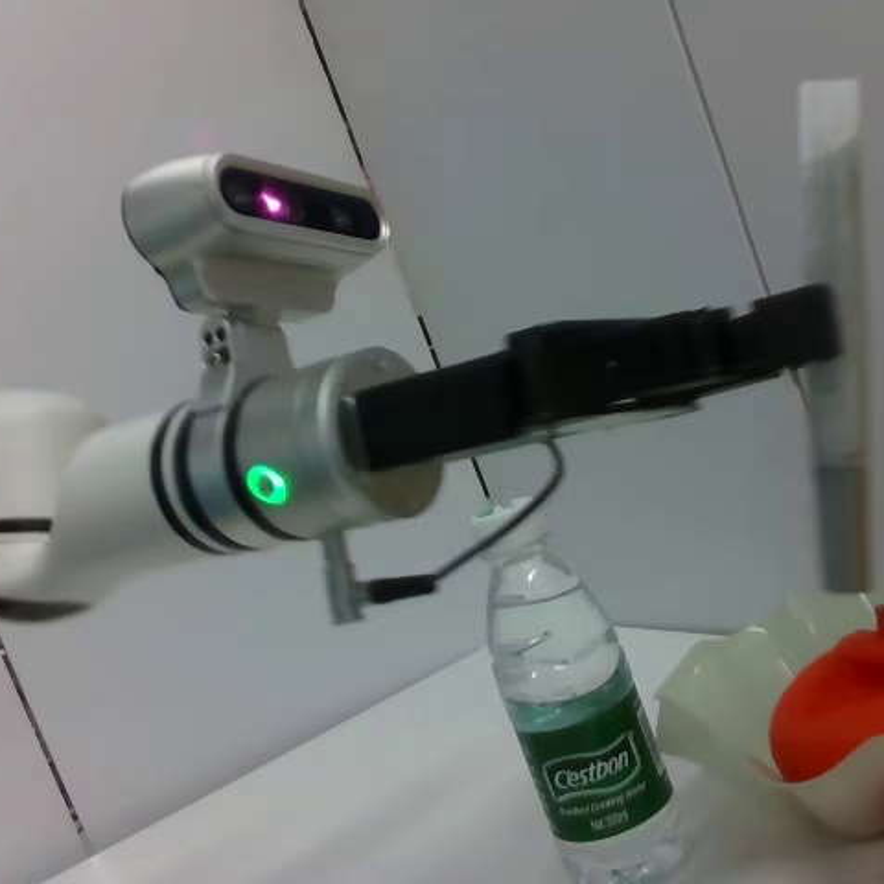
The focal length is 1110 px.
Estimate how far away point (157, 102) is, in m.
0.894
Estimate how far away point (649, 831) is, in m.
0.498
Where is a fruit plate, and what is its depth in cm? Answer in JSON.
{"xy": [717, 698], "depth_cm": 57.3}
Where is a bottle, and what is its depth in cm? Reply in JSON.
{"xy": [562, 671], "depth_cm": 49.1}
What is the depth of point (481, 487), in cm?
100.3
